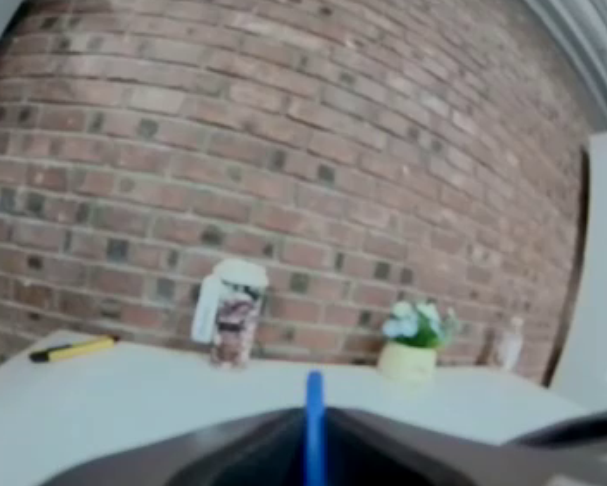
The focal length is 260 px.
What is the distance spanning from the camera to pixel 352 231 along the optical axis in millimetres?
552

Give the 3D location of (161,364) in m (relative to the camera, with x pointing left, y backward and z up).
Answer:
(0.233, -0.362, -0.191)

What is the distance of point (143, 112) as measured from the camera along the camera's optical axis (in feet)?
1.412

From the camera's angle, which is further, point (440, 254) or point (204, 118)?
point (440, 254)

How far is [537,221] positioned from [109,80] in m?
1.316

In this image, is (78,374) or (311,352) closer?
(78,374)

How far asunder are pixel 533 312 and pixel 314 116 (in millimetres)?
1071

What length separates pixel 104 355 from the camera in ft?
1.092

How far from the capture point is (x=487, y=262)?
0.690 metres

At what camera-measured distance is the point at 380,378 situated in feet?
1.600

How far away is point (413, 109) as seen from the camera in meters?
0.597

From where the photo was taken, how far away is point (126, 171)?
0.424 metres

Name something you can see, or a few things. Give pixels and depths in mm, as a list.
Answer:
- blue handle (311, 443): 87 mm

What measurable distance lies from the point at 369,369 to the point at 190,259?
0.444m

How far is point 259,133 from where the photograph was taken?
0.493 m

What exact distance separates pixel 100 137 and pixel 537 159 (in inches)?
51.79

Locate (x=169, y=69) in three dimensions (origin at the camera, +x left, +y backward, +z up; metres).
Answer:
(0.258, -0.441, 0.346)

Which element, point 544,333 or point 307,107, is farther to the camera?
point 544,333
